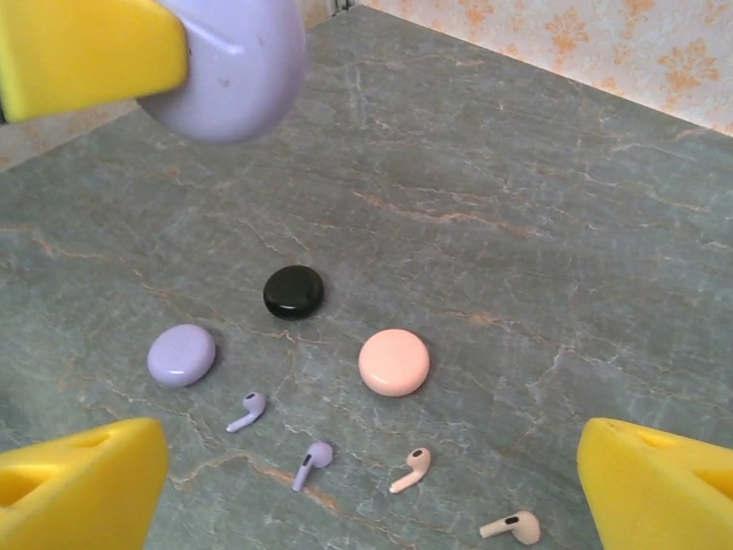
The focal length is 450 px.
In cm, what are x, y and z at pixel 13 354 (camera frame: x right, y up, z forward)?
(-29.8, -6.9, 36.9)

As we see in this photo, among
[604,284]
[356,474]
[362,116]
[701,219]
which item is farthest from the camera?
[362,116]

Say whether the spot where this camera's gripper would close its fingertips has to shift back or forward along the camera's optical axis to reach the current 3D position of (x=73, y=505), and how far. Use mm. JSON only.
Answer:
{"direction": "back", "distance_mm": 27}

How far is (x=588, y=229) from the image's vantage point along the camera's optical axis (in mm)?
390

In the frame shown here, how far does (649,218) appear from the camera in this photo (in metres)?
0.390

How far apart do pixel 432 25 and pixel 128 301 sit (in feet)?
1.937

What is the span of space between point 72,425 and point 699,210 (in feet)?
1.765

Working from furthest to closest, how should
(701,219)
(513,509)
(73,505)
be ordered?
(701,219), (513,509), (73,505)

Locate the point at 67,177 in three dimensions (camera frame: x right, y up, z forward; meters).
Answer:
(-0.358, 0.111, 0.523)

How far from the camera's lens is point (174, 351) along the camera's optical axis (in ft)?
1.092

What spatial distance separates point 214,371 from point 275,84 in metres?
0.277

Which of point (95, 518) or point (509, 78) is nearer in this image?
point (95, 518)

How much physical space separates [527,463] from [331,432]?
0.127 m

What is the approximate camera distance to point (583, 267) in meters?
0.364

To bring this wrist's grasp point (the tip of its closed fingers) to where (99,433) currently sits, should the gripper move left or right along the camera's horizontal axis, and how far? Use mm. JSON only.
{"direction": "left", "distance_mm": 51}

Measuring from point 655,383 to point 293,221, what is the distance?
322 mm

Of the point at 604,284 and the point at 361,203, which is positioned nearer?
the point at 604,284

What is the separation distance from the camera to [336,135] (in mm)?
516

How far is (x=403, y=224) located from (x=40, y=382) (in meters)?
0.326

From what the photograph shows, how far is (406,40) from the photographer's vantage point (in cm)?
65.1

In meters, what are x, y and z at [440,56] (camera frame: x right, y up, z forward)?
(0.095, 0.294, 0.610)

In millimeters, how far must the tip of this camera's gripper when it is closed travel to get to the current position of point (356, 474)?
211

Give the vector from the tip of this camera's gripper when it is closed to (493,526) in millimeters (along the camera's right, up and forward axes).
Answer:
(68, -108, 156)

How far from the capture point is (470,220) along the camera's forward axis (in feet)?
1.344

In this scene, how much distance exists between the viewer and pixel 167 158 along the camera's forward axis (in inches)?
20.58

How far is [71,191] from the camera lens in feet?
1.647

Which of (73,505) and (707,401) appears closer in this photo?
(73,505)
